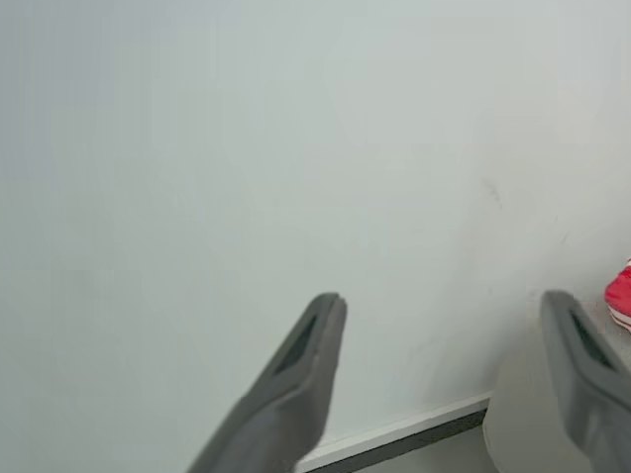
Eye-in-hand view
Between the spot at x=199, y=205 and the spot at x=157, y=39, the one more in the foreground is the spot at x=157, y=39.
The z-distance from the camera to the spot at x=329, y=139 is 48 centimetres.
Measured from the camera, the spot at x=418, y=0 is 45 centimetres away.
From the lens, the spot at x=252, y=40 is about 42 centimetres away.
